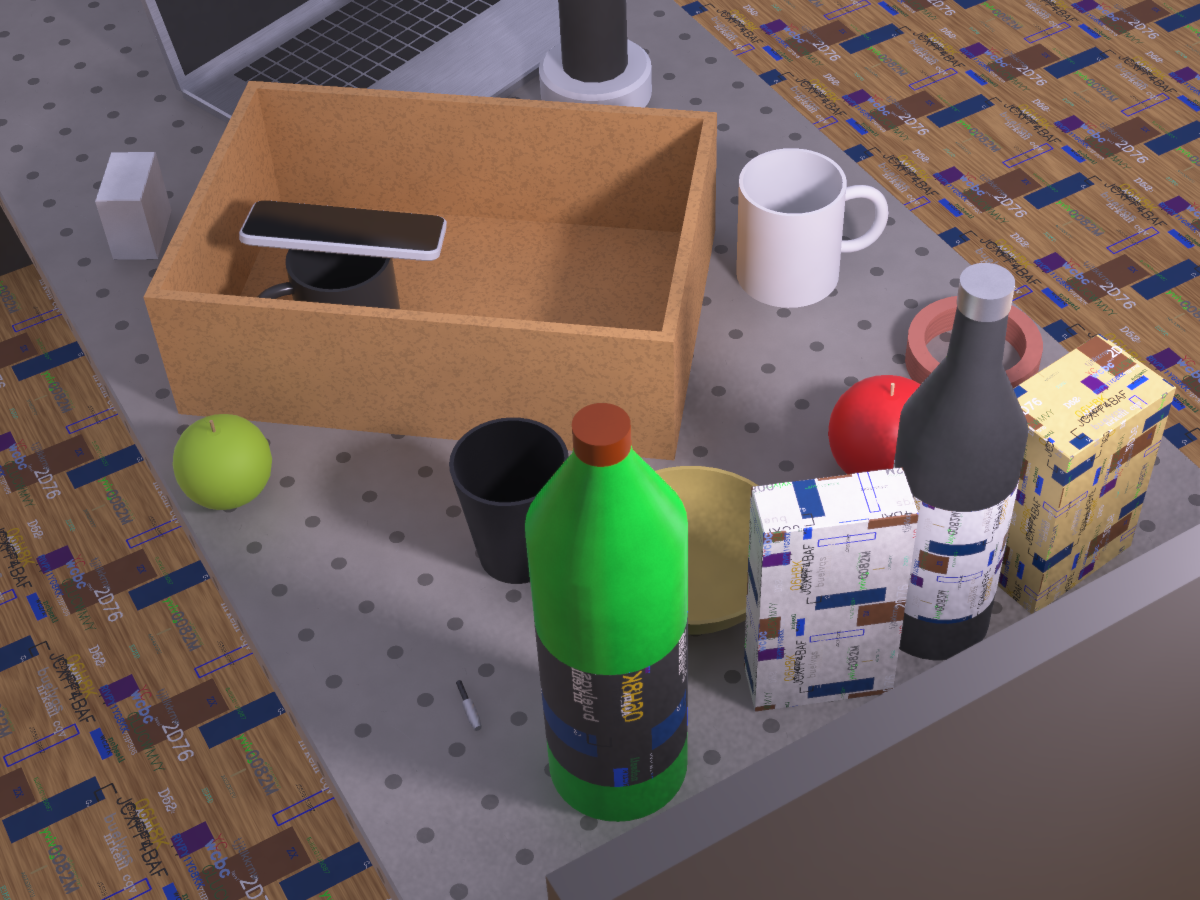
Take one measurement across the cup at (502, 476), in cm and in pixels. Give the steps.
Actual size ≈ 9.8 cm
Opposite edges: (478, 555), (521, 418)
Apparent size = √((521 − 478)² + (555 − 418)²) = 144 px
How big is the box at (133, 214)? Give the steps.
Actual size ≈ 8.8 cm
Opposite edges: (133, 152), (133, 259)
Apparent size = 259 − 152 = 107 px
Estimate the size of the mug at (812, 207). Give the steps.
Actual size ≈ 11.9 cm
Opposite edges: (810, 304), (814, 152)
Apparent size = √((814 − 810)² + (304 − 152)²) = 152 px
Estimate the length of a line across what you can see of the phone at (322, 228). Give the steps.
Actual size ≈ 14.9 cm
Opposite edges: (245, 221), (443, 239)
Apparent size = √((443 − 245)² + (239 − 221)²) = 199 px
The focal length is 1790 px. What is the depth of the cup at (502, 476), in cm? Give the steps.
Depth = focal length × actual size ÷ apparent size = 1790 × 9.8 ÷ 144 = 121.8 cm
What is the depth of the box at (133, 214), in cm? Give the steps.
Depth = focal length × actual size ÷ apparent size = 1790 × 8.8 ÷ 107 = 147.2 cm
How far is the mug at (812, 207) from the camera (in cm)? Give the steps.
Depth = focal length × actual size ÷ apparent size = 1790 × 11.9 ÷ 152 = 140.1 cm
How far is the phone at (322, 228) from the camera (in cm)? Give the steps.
Depth = focal length × actual size ÷ apparent size = 1790 × 14.9 ÷ 199 = 134.0 cm
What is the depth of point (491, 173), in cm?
146.2
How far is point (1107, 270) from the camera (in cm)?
240.4
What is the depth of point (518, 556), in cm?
120.6
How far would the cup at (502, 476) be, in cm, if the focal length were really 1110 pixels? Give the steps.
Depth = focal length × actual size ÷ apparent size = 1110 × 9.8 ÷ 144 = 75.5 cm
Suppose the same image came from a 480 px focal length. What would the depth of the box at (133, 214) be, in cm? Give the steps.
Depth = focal length × actual size ÷ apparent size = 480 × 8.8 ÷ 107 = 39.5 cm
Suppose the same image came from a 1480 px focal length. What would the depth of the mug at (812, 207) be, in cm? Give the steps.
Depth = focal length × actual size ÷ apparent size = 1480 × 11.9 ÷ 152 = 115.9 cm
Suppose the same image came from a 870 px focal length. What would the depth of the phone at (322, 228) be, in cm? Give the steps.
Depth = focal length × actual size ÷ apparent size = 870 × 14.9 ÷ 199 = 65.1 cm
